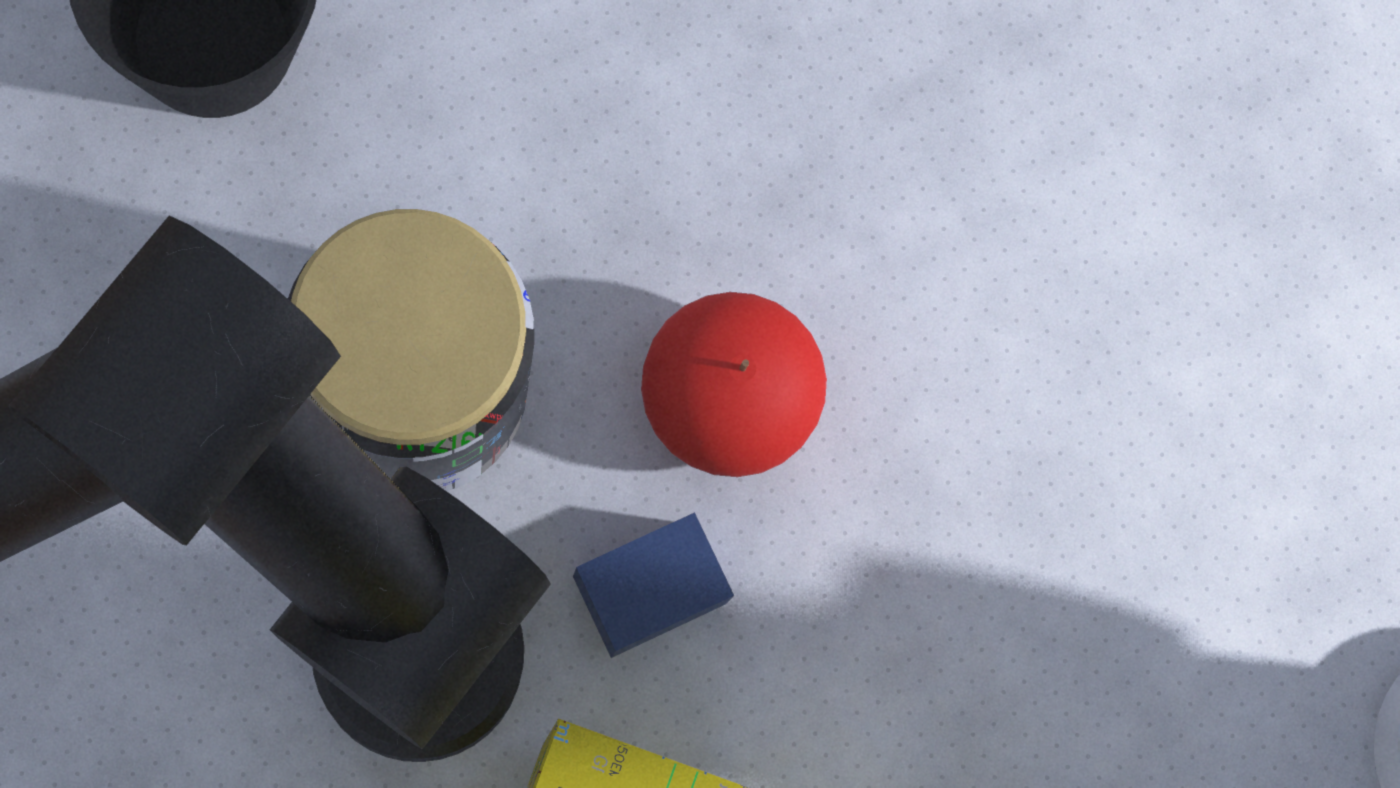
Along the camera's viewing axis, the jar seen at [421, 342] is 36.1 in out.
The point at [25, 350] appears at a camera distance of 40.3 in.
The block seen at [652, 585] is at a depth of 39.3 in.
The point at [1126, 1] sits 42.8 in from the camera.
